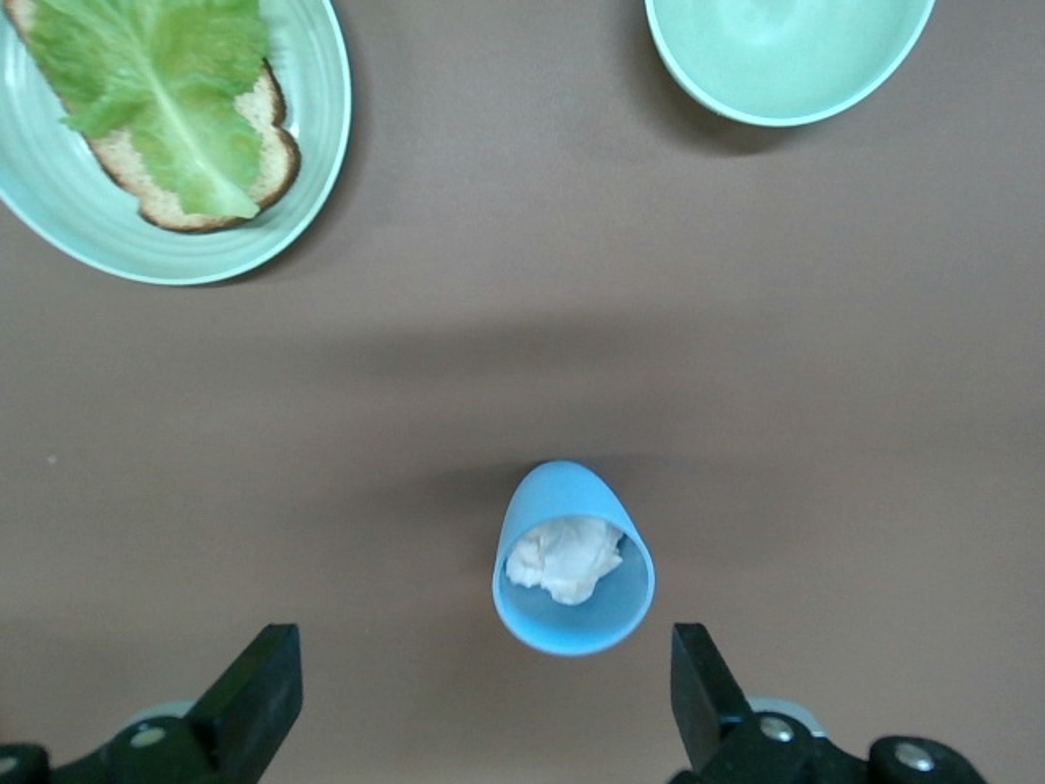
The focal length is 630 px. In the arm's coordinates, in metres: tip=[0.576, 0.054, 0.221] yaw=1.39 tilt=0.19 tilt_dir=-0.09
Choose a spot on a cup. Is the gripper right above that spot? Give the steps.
Cup: at (560, 489)
Spot straight below the gripper: (503, 396)
Offset right in the image ≈ 0.031 m
Offset up in the image ≈ -0.034 m
Image right, in the arm's axes = (cos(yaw), sin(yaw)) = (cos(1.39), sin(1.39)) = (0.180, 0.984)
Image up, in the arm's axes = (-sin(yaw), cos(yaw)) = (-0.984, 0.180)
Move = offset right · image right + offset up · image up = 0.031 · (0.180, 0.984) + (-0.034) · (-0.984, 0.180) = (0.039, 0.024) m
Target = tip + move = (0.576, 0.054) + (0.039, 0.024) = (0.615, 0.078) m
Distance to move = √(0.039² + 0.024²) = 0.046 m
Lined up (within 0.02 m)? 0.046 ≥ 0.02, so no
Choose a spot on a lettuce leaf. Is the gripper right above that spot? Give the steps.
Lettuce leaf: at (157, 69)
Spot straight below the gripper: (503, 396)
Offset right in the image ≈ -0.163 m
Offset up in the image ≈ 0.178 m
Image right, in the arm's axes = (cos(yaw), sin(yaw)) = (cos(1.39), sin(1.39)) = (0.180, 0.984)
Image up, in the arm's axes = (-sin(yaw), cos(yaw)) = (-0.984, 0.180)
Move = offset right · image right + offset up · image up = -0.163 · (0.180, 0.984) + 0.178 · (-0.984, 0.180) = (-0.204, -0.128) m
Target = tip + move = (0.576, 0.054) + (-0.204, -0.128) = (0.372, -0.074) m
Distance to move = √((-0.204)² + (-0.128)²) = 0.241 m
Lined up (within 0.02 m)? 0.241 ≥ 0.02, so no
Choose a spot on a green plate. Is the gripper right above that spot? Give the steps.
Green plate: at (56, 187)
Spot straight below the gripper: (503, 396)
Offset right in the image ≈ -0.235 m
Offset up in the image ≈ 0.126 m
Image right, in the arm's axes = (cos(yaw), sin(yaw)) = (cos(1.39), sin(1.39)) = (0.180, 0.984)
Image up, in the arm's axes = (-sin(yaw), cos(yaw)) = (-0.984, 0.180)
Move = offset right · image right + offset up · image up = -0.235 · (0.180, 0.984) + 0.126 · (-0.984, 0.180) = (-0.166, -0.209) m
Target = tip + move = (0.576, 0.054) + (-0.166, -0.209) = (0.410, -0.155) m
Distance to move = √((-0.166)² + (-0.209)²) = 0.267 m
Lined up (within 0.02 m)? 0.267 ≥ 0.02, so no
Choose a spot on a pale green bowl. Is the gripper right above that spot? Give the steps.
Pale green bowl: at (763, 61)
Spot straight below the gripper: (503, 396)
Offset right in the image ≈ 0.142 m
Offset up in the image ≈ 0.184 m
Image right, in the arm's axes = (cos(yaw), sin(yaw)) = (cos(1.39), sin(1.39)) = (0.180, 0.984)
Image up, in the arm's axes = (-sin(yaw), cos(yaw)) = (-0.984, 0.180)
Move = offset right · image right + offset up · image up = 0.142 · (0.180, 0.984) + 0.184 · (-0.984, 0.180) = (-0.155, 0.173) m
Target = tip + move = (0.576, 0.054) + (-0.155, 0.173) = (0.421, 0.227) m
Distance to move = √((-0.155)² + 0.173²) = 0.232 m
Lined up (within 0.02 m)? 0.232 ≥ 0.02, so no
